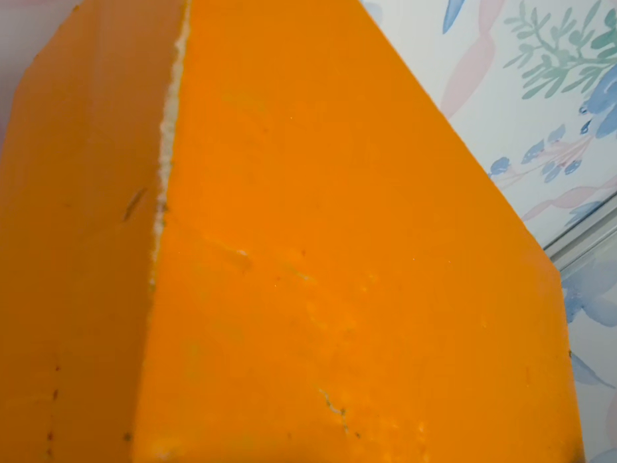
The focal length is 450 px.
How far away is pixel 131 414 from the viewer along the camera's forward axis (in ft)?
0.192

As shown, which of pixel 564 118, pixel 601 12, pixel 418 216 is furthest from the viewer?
pixel 564 118

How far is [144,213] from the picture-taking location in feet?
0.232

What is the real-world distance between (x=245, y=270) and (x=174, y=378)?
0.080ft

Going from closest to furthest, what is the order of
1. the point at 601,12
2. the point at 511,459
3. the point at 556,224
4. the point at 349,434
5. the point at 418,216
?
the point at 349,434 → the point at 418,216 → the point at 511,459 → the point at 601,12 → the point at 556,224

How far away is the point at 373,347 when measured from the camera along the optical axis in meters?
0.116

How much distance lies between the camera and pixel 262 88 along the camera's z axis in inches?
3.85

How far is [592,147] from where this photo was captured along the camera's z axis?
22.68 inches

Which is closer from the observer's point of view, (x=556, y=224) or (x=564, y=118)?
(x=564, y=118)

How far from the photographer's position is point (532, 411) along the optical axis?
0.234m

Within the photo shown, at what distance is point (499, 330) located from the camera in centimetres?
20.9

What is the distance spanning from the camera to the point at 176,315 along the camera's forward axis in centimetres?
6.7

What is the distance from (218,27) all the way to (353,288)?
63 millimetres

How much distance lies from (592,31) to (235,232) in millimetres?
465

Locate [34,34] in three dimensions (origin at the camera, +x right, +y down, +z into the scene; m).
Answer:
(-0.150, -0.101, 0.227)

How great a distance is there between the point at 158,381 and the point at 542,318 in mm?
257

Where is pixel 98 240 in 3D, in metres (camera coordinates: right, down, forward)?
(-0.039, 0.001, 0.076)

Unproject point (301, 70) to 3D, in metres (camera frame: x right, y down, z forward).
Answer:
(-0.003, -0.036, 0.113)

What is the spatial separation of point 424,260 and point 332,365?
64mm

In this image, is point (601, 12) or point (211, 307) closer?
point (211, 307)

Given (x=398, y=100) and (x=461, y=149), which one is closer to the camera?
(x=398, y=100)

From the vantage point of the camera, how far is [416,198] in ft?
0.518

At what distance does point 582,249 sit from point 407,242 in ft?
2.099
